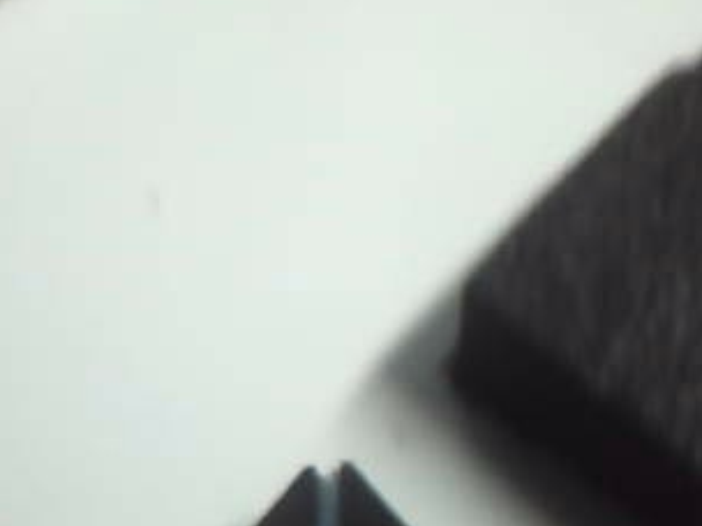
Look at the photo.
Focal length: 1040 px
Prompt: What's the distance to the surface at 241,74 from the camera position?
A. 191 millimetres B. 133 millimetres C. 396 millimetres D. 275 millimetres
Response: A. 191 millimetres

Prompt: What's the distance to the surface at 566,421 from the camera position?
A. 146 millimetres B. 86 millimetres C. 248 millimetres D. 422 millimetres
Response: A. 146 millimetres

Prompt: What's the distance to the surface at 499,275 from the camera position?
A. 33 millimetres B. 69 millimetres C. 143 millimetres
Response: C. 143 millimetres

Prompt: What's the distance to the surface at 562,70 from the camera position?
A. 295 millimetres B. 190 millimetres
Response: B. 190 millimetres

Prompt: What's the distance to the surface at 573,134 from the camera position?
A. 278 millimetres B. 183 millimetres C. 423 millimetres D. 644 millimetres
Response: B. 183 millimetres

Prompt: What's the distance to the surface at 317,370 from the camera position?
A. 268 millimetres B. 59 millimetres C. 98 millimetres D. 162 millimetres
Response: D. 162 millimetres

